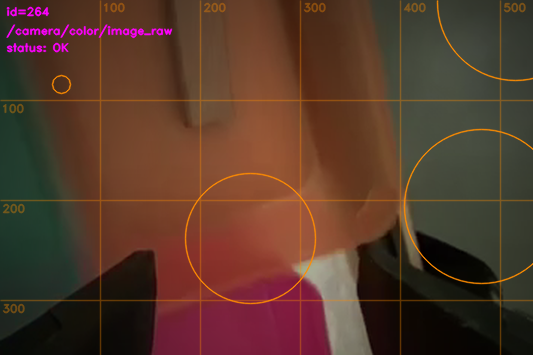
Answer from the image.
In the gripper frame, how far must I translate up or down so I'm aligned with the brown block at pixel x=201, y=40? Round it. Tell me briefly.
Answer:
That's 4 centimetres up, gripper frame.
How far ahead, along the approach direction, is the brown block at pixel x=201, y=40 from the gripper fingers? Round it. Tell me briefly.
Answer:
15 centimetres from the fingertips.
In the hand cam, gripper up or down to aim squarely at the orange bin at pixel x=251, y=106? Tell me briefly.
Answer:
Up, in the image.
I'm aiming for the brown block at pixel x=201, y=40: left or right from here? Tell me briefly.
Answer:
Left.
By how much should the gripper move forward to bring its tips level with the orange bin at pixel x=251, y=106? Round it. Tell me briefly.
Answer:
About 16 centimetres.
